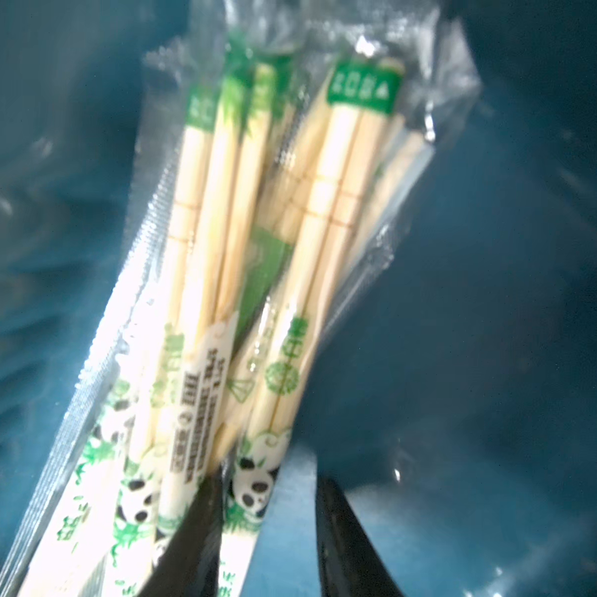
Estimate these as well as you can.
### For alignment with the green label at <364, 85>, would you move the gripper left or right?
right

